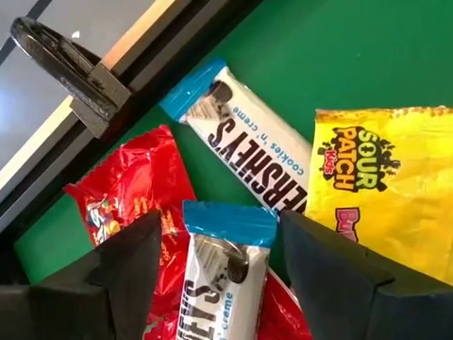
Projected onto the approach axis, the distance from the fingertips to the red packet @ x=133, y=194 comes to 1.3 inches.
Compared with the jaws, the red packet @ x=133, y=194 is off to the left.
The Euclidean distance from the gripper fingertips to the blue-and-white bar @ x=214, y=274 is 0.7 inches.
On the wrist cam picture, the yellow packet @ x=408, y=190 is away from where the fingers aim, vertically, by 0.6 inches up.
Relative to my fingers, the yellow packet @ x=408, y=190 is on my right.
